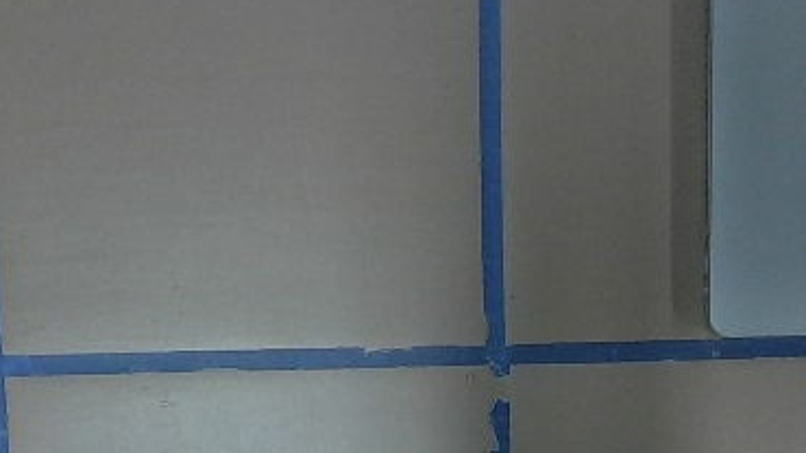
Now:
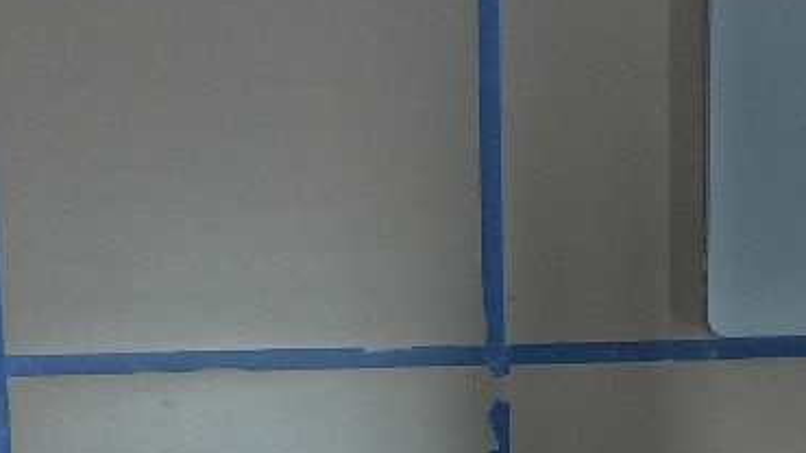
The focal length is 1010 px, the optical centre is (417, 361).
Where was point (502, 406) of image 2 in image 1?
[502, 406]
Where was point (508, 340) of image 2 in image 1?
[509, 340]
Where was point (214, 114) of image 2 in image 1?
[213, 112]
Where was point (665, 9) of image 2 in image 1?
[667, 7]
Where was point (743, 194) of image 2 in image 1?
[745, 194]
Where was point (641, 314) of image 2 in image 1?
[642, 314]
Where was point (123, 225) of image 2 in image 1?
[121, 224]
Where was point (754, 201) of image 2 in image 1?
[756, 200]
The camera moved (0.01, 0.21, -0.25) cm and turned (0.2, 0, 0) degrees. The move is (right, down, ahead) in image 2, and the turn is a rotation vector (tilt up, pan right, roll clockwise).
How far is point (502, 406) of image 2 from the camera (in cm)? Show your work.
In image 1: (502, 406)
Lens distortion: small
Corrected for the turn = (502, 406) rotated by (-0.2, 0, 0) degrees = (502, 410)
Disparity in y = 410 - 406 = 4 px, too small to triangulate
Depth ≈ 48.8 cm
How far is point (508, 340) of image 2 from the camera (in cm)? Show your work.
In image 1: (509, 340)
Lens distortion: small
Corrected for the turn = (509, 340) rotated by (-0.2, 0, 0) degrees = (509, 344)
Disparity in y = 344 - 340 = 4 px, too small to triangulate
Depth ≈ 48.5 cm
